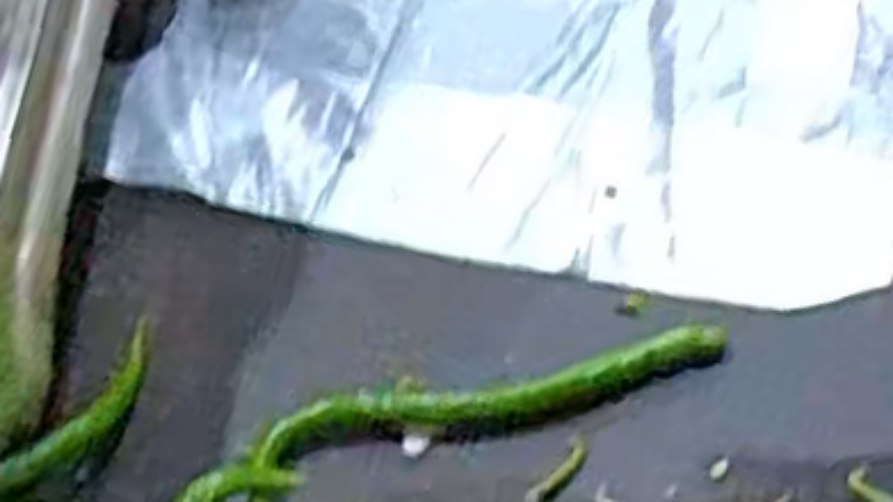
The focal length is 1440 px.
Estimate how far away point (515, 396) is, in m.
0.505
